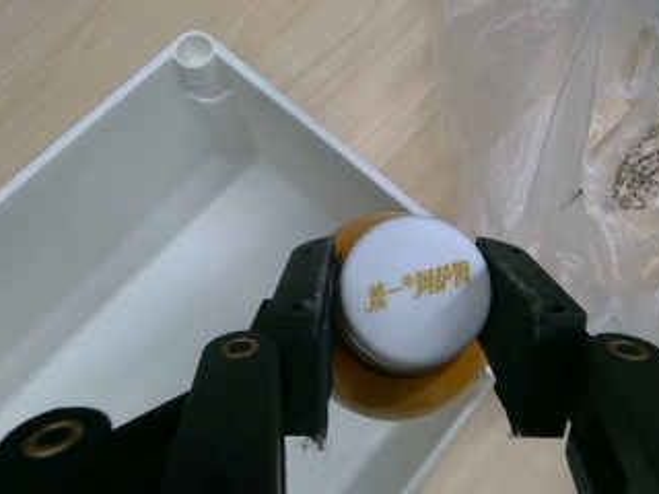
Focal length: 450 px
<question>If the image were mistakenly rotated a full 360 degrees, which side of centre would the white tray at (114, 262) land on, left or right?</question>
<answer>left</answer>
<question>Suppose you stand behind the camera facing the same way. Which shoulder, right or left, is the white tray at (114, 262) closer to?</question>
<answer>left</answer>
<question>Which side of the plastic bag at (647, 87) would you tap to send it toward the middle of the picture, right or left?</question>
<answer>right</answer>
